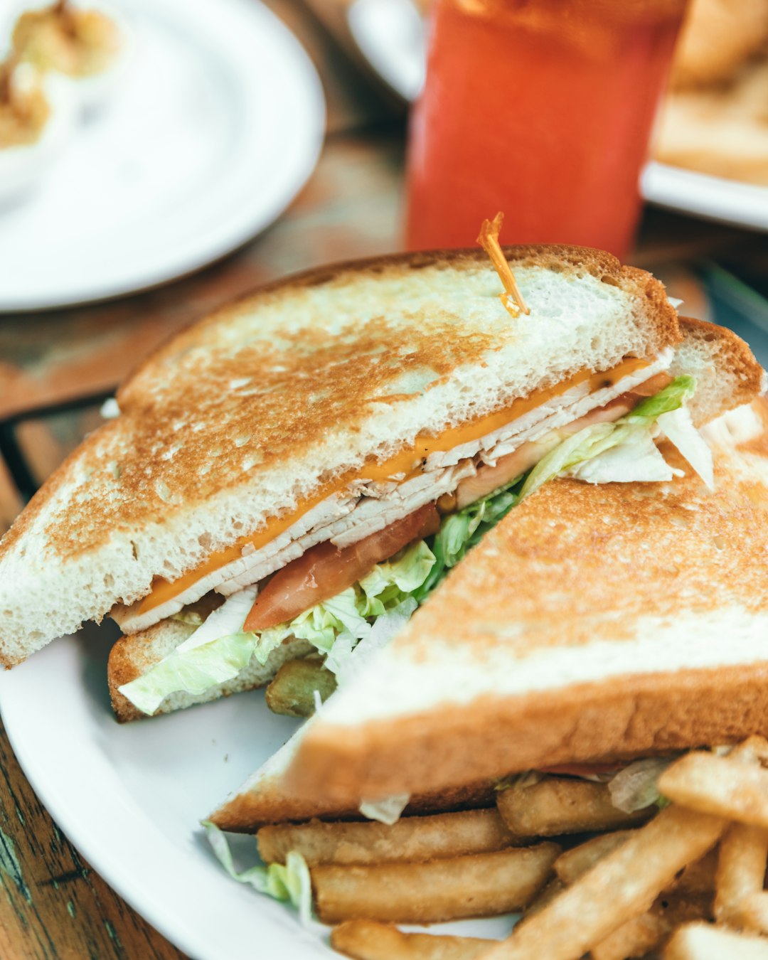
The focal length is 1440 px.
The segment joining the sandwich half at (435, 545) and the melted cheddar cheese at (384, 473) has a length of 2.2 centimetres.
Lengthwise, the toasted white bread slice at (708, 400) comes in at around 14.2 centimetres.
Along the camera's viewing axis, the melted cheddar cheese at (384, 473) is 27.5 centimetres out.
Ranking the french fry at (387, 838) and the sandwich half at (435, 545) by depth, the farther comes out as the sandwich half.
